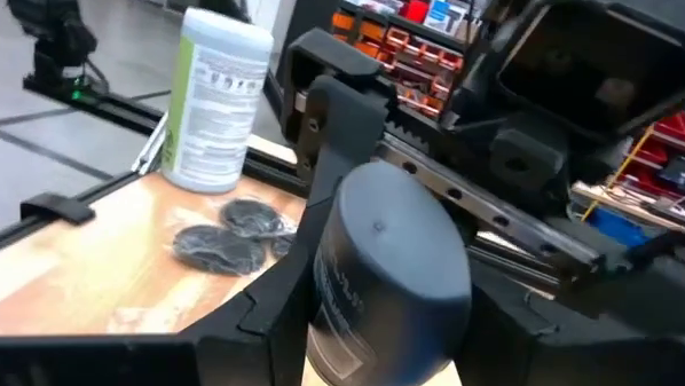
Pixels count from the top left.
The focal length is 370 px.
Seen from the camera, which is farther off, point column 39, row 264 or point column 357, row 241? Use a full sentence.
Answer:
Between point column 39, row 264 and point column 357, row 241, the more distant from the lens is point column 39, row 264.
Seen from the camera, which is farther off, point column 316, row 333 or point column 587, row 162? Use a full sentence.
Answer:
Between point column 316, row 333 and point column 587, row 162, the more distant from the lens is point column 587, row 162.
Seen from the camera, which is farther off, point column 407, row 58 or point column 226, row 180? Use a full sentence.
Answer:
Between point column 407, row 58 and point column 226, row 180, the more distant from the lens is point column 407, row 58.
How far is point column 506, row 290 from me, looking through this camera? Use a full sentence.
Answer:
From the lens, point column 506, row 290 is about 7.6 centimeters away.
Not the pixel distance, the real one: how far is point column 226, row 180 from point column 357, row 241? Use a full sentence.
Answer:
The direct distance between point column 226, row 180 and point column 357, row 241 works out to 45.4 centimeters.
